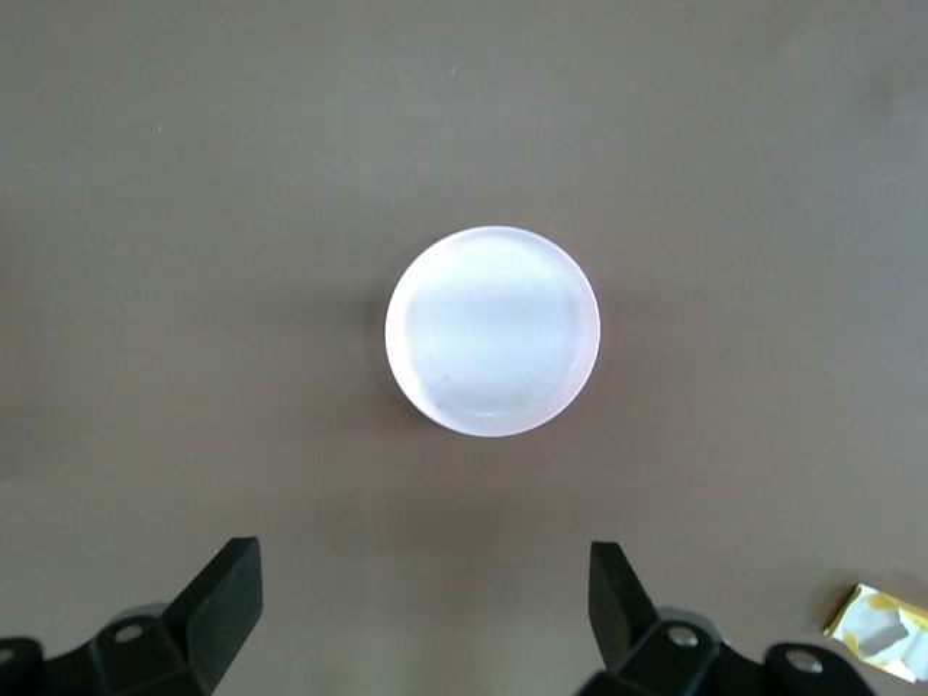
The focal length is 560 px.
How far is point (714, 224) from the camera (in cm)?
48.6
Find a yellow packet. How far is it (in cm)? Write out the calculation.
Pixel: (880, 630)
Endpoints: (871, 664), (899, 599)
Apparent span = √((899 - 871)² + (664 - 599)²) = 71 px
Physical span ≈ 7.5 cm
Distance = focal length × physical span / apparent span = 560 × 7.5 / 71 = 59.2 cm
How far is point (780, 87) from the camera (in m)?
0.460
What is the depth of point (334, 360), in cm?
50.4
